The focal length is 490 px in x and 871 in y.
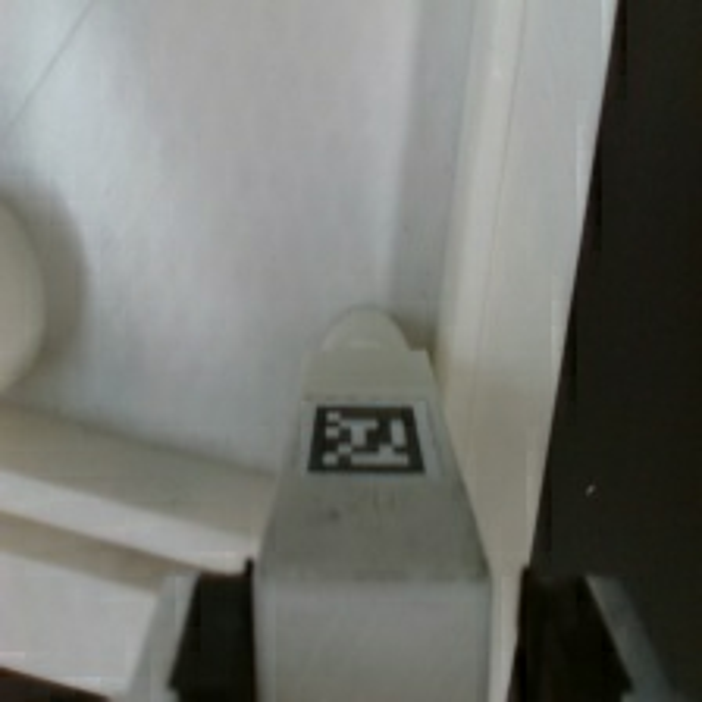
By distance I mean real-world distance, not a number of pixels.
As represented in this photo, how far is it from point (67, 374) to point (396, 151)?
110mm

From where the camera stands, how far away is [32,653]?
0.14 m

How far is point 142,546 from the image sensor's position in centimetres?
13.1

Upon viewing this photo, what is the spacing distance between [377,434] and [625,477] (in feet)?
0.36

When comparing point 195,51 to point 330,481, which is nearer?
point 330,481

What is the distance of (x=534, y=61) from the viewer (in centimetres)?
11.7

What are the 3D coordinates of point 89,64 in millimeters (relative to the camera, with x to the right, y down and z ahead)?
(-77, -46, 144)

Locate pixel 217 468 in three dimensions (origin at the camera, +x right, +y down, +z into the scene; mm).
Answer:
(-43, 22, 154)

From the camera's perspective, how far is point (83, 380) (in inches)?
6.18

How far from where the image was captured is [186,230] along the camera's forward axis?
150mm

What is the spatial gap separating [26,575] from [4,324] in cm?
3.8

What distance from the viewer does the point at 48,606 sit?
13.4 cm

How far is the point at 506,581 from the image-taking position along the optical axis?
0.13 metres

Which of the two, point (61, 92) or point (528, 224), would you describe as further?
point (61, 92)

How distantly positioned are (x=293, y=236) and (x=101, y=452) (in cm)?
6.6

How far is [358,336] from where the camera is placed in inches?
5.76

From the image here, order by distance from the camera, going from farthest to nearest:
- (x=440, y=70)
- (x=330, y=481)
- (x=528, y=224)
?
(x=440, y=70), (x=528, y=224), (x=330, y=481)

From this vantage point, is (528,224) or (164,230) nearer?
(528,224)

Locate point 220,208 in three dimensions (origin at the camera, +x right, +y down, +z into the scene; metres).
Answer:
(-0.041, -0.023, 0.149)

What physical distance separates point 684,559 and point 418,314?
0.10m

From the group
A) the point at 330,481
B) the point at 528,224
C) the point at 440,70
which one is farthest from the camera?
the point at 440,70

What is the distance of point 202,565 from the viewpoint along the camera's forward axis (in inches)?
5.16

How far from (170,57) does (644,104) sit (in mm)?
136
